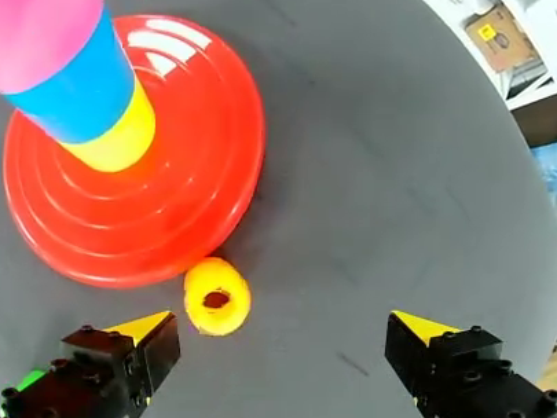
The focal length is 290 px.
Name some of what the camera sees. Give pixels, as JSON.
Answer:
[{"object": "small orange cylinder", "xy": [216, 294]}]

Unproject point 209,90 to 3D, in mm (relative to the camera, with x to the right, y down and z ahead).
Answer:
(-39, -67, 151)

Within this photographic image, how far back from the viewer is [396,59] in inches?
8.37

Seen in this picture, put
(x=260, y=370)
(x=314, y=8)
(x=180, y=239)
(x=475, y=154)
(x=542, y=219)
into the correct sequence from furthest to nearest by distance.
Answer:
(x=542, y=219) > (x=475, y=154) > (x=314, y=8) > (x=260, y=370) > (x=180, y=239)

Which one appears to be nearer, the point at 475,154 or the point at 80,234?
the point at 80,234

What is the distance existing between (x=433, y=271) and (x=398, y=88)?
0.496 ft

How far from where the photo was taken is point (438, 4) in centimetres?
93.4

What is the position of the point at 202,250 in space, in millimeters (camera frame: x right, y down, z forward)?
(-39, 21, 146)

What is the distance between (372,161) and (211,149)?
0.11m

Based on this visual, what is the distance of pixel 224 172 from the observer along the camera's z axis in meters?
0.15

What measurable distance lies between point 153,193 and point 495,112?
0.34m

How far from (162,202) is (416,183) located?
0.581ft

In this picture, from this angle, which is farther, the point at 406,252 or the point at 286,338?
the point at 406,252

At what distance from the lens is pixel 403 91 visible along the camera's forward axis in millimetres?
211

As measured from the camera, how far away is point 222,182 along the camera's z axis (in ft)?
0.49

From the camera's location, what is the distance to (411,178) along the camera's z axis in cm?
20.5

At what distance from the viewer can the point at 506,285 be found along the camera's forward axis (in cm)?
22.8

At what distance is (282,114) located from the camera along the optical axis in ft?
0.60
